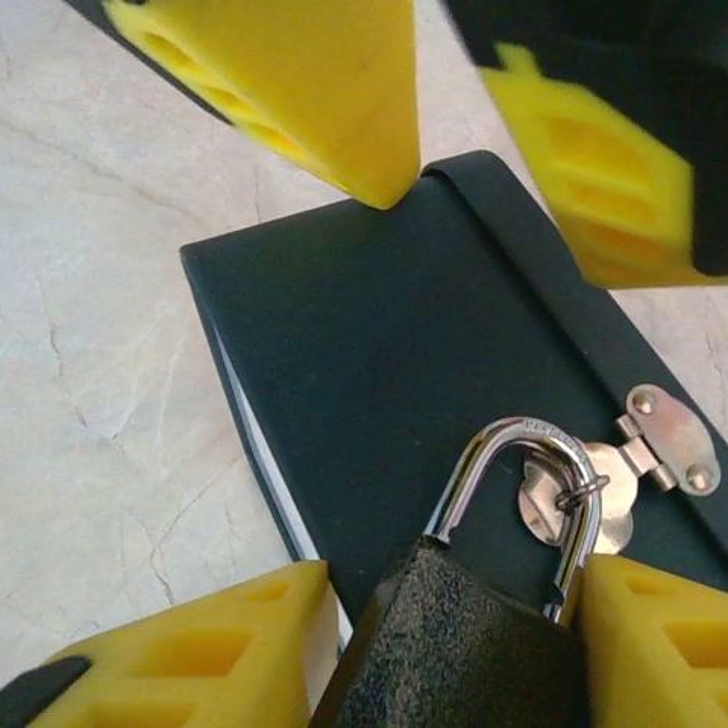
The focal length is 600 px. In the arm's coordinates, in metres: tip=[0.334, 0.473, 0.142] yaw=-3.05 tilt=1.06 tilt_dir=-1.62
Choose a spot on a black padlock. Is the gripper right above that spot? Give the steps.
Black padlock: pixel (454, 655)
Spot straight below the gripper: (455, 590)
Error right in the image ≈ -0.004 m
Error up in the image ≈ -0.011 m
Image right, in the arm's axes = (cos(yaw), sin(yaw)) = (cos(-3.05), sin(-3.05)) = (-0.996, -0.091)
Image up, in the arm's axes = (-sin(yaw), cos(yaw)) = (0.091, -0.996)
Move = error right × image right + error up × image up = -0.004 × (-0.996, -0.091) + (-0.011) × (0.091, -0.996) = (0.003, 0.011) m
New position = tip + move = (0.334, 0.473) + (0.003, 0.011) = (0.337, 0.484) m
Length of the move = √(0.003² + 0.011²) = 0.011 m
Lined up (within 0.02 m)? 0.011 < 0.02, so yes
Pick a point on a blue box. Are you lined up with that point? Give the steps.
Blue box: pixel (364, 334)
Spot straight below the gripper: (455, 590)
Error right in the image ≈ -0.018 m
Error up in the image ≈ 0.047 m
Image right, in the arm's axes = (cos(yaw), sin(yaw)) = (cos(-3.05), sin(-3.05)) = (-0.996, -0.091)
Image up, in the arm's axes = (-sin(yaw), cos(yaw)) = (0.091, -0.996)
Move = error right × image right + error up × image up = -0.018 × (-0.996, -0.091) + 0.047 × (0.091, -0.996) = (0.022, -0.045) m
New position = tip + move = (0.334, 0.473) + (0.022, -0.045) = (0.356, 0.428) m
Length of the move = √(0.022² + (-0.045)²) = 0.050 m
Lined up (within 0.02 m)? 0.050 ≥ 0.02, so no
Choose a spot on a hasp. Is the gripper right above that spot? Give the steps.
Hasp: pixel (669, 437)
Spot straight below the gripper: (455, 590)
Error right in the image ≈ 0.040 m
Error up in the image ≈ 0.028 m
Image right, in the arm's axes = (cos(yaw), sin(yaw)) = (cos(-3.05), sin(-3.05)) = (-0.996, -0.091)
Image up, in the arm's axes = (-sin(yaw), cos(yaw)) = (0.091, -0.996)
Move = error right × image right + error up × image up = 0.040 × (-0.996, -0.091) + 0.028 × (0.091, -0.996) = (-0.037, -0.032) m
New position = tip + move = (0.334, 0.473) + (-0.037, -0.032) = (0.297, 0.441) m
Length of the move = √((-0.037)² + (-0.032)²) = 0.049 m
Lined up (within 0.02 m)? 0.049 ≥ 0.02, so no
